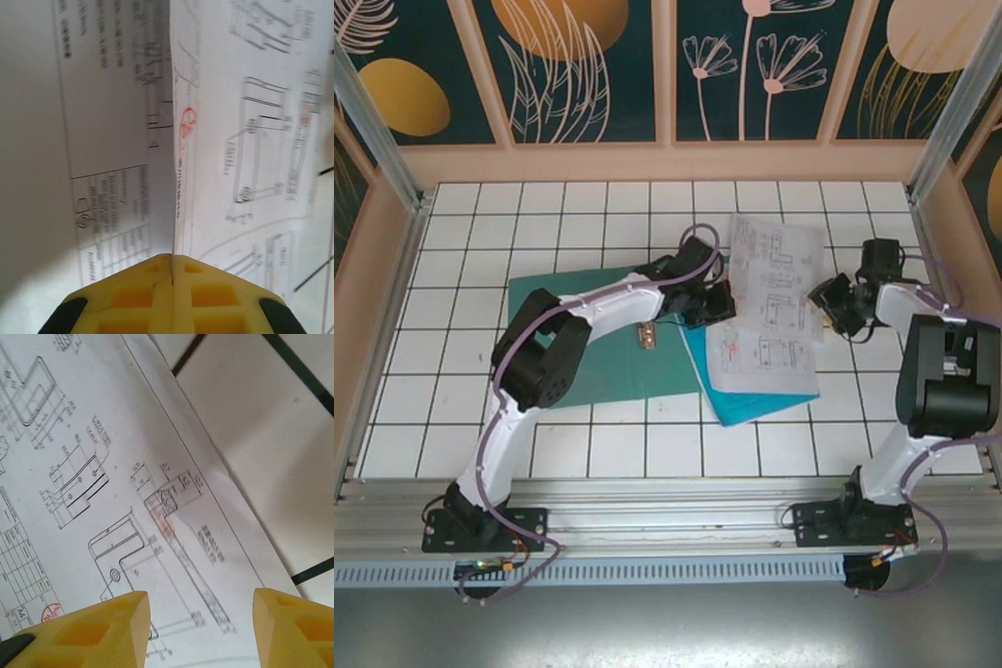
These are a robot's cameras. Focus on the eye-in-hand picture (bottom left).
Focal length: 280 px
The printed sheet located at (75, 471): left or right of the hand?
Left, as far as I can tell.
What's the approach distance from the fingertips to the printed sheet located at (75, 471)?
Close to 9.4 centimetres.
